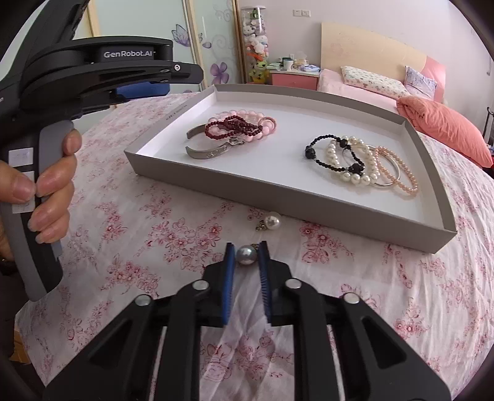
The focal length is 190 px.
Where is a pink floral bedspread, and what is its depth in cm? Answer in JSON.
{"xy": [141, 234], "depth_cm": 14.5}
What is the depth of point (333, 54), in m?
1.33
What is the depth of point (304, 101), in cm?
25.3
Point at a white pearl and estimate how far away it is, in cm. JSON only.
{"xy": [271, 219], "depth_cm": 13.5}
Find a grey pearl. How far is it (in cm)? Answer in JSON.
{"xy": [246, 256], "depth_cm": 11.8}
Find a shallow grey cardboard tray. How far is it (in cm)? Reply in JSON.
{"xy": [355, 219], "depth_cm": 11.2}
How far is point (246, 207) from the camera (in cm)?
15.4
